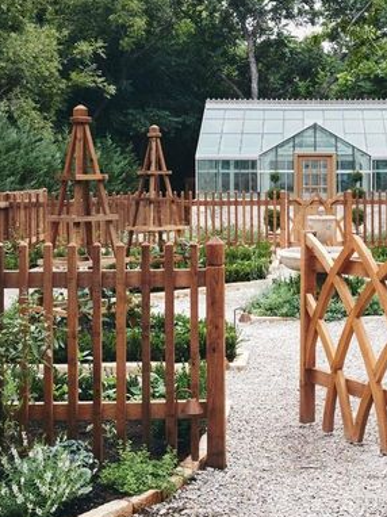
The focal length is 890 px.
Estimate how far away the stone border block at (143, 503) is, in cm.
427.7
